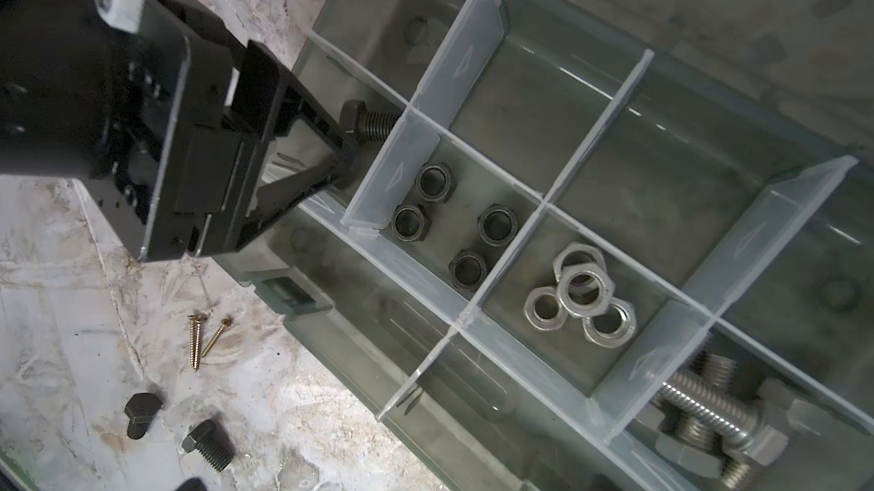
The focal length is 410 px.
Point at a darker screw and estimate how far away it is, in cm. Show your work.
Location: (198, 440)
Endpoints: (191, 430), (230, 461)
Size in pixels = sqrt((230 - 191)**2 + (461 - 430)**2) = 50 px
True size ~ 3.6 cm
Depth = focal length * true size / size in pixels = 410 * 3.6 / 50 = 29.5 cm
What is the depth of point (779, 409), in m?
0.17
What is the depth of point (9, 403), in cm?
40.7
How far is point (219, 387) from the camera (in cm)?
30.7
